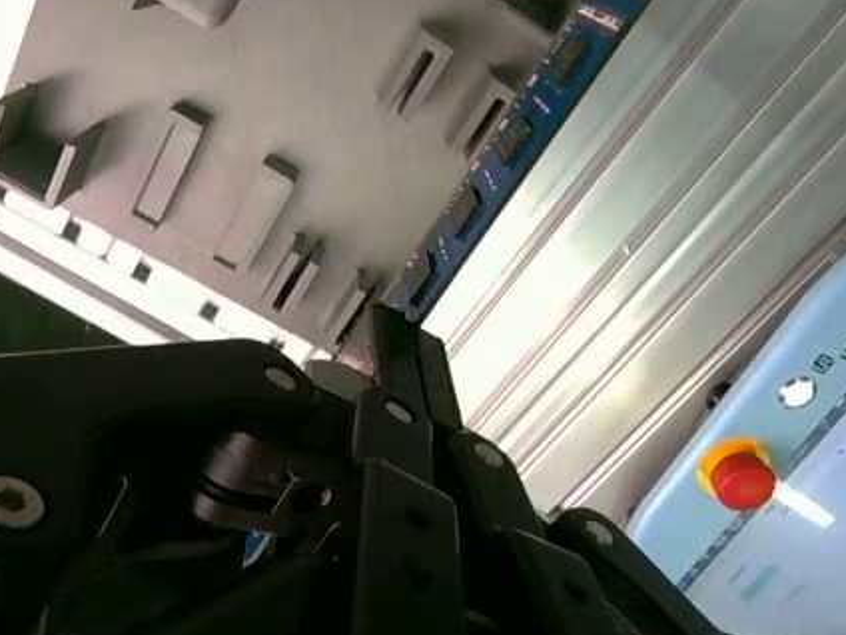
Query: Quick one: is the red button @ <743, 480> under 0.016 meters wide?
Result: No.
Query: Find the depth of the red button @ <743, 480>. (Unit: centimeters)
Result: 38.9 centimeters.
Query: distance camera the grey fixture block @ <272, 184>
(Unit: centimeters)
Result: 36.7 centimeters.
